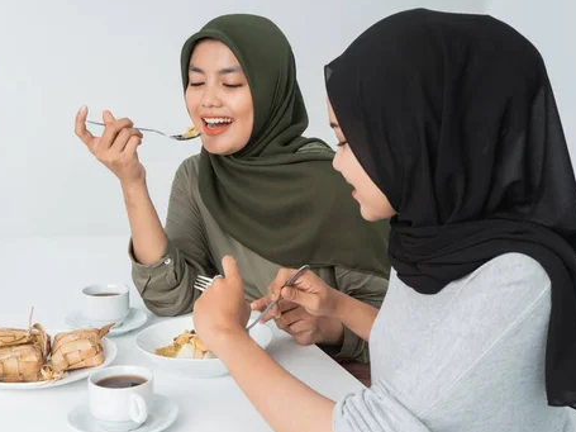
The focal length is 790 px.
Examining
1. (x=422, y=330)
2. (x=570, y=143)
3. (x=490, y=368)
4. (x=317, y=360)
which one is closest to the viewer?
(x=490, y=368)

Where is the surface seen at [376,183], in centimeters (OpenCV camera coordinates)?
(11, -4, 99)

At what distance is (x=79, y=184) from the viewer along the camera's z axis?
3.57 meters

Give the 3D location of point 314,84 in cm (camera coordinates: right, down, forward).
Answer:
(13, -65, 388)

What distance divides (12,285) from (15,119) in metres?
2.05

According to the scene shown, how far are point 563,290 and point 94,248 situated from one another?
1.39m

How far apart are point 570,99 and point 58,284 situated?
8.36 feet

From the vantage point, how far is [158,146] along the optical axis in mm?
3666

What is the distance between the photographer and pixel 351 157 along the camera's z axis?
1.01m

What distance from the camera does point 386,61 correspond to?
37.2 inches

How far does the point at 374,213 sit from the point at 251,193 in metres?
0.69

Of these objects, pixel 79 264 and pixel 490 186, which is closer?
pixel 490 186

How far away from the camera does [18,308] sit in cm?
144

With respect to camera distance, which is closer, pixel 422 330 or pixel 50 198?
pixel 422 330

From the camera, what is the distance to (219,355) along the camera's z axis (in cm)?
102

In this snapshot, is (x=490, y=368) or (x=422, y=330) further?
(x=422, y=330)

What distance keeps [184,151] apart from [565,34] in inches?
70.9

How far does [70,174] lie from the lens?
3554 millimetres

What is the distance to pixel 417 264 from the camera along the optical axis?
3.30ft

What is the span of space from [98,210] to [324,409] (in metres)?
2.86

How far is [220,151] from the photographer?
5.49 feet

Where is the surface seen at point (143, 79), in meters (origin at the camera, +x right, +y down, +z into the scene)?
(-0.65, -0.62, 3.59)

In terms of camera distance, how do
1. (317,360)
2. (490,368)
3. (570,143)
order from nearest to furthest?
(490,368) < (317,360) < (570,143)
